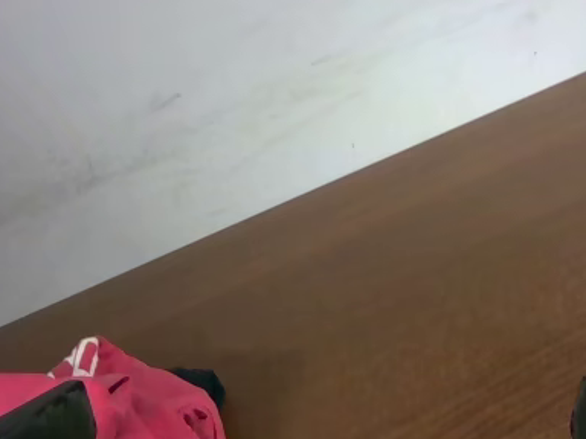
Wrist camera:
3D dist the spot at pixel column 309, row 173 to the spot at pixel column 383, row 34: 0.187 m
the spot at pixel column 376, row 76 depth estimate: 0.593 m
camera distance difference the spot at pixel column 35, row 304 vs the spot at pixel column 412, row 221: 0.169 m
